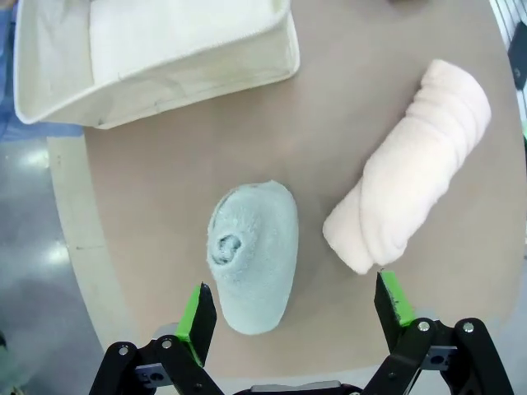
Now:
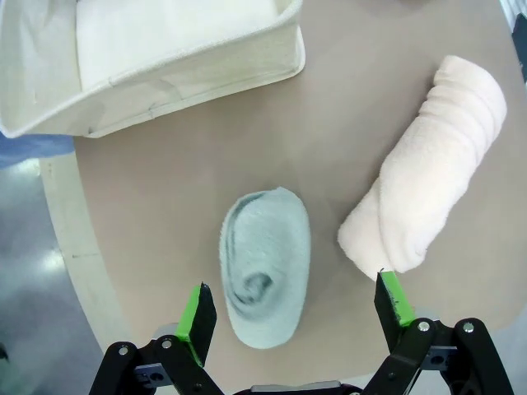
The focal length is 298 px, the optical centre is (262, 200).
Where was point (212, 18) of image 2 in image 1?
[216, 22]
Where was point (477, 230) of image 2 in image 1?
[463, 231]
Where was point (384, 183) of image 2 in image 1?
[366, 178]
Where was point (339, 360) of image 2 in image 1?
[325, 351]
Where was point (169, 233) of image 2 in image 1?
[168, 220]
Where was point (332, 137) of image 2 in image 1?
[322, 135]
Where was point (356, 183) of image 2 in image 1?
[343, 180]
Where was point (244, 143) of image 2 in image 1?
[240, 138]
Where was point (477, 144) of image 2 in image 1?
[457, 144]
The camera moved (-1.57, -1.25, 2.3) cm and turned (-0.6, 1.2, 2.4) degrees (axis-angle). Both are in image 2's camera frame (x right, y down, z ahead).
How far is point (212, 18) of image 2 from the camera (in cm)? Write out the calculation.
In image 1: (216, 22)
Lens distortion: too large to triangulate
Estimated depth ≈ 28.3 cm
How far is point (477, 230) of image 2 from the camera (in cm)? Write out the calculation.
In image 1: (463, 231)
Lens distortion: too large to triangulate
Estimated depth ≈ 29.9 cm
